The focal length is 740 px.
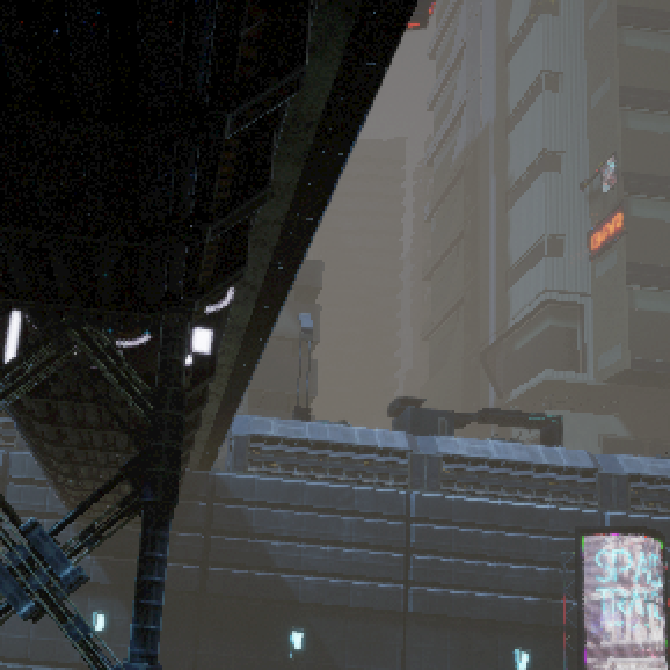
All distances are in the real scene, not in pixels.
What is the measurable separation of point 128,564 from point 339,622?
6.34m

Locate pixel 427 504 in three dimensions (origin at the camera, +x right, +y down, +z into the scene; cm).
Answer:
(267, 520, 2262)

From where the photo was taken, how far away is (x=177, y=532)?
2042 centimetres

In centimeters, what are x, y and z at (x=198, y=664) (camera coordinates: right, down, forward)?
(-376, 924, 1924)

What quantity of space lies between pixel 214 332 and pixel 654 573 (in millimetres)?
18501

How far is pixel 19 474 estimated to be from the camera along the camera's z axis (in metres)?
19.8

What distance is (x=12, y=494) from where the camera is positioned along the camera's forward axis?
19.5 meters

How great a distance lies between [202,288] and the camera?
743 centimetres

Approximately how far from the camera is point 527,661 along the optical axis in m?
21.6

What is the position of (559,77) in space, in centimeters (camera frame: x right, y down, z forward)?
(1405, -1617, 5777)

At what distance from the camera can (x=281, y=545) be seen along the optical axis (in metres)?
21.0

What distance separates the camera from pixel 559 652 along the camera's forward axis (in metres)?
22.1

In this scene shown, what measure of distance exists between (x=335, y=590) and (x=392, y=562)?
1.94 metres

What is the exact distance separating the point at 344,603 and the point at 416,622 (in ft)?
7.34

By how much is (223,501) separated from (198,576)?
7.72 feet

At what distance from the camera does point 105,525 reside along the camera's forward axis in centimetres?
831

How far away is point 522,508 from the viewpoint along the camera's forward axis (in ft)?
76.5
